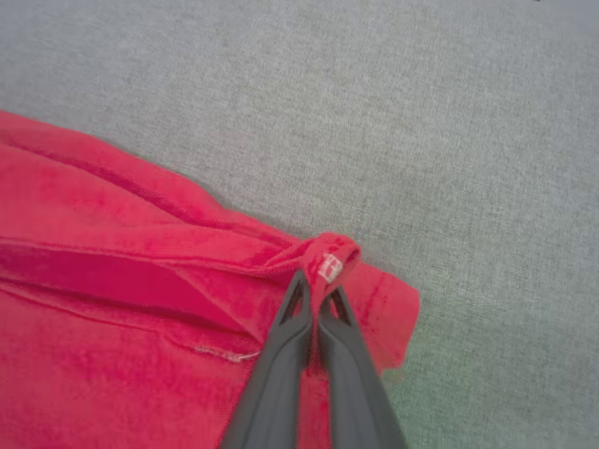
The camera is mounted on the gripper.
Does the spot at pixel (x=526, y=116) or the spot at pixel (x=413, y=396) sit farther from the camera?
spot at pixel (x=526, y=116)

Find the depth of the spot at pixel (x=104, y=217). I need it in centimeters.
15.7

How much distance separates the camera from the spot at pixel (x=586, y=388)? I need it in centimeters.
13.6

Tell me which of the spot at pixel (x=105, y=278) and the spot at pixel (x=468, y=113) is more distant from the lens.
spot at pixel (x=468, y=113)

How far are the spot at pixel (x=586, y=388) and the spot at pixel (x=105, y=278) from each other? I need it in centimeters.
23.5

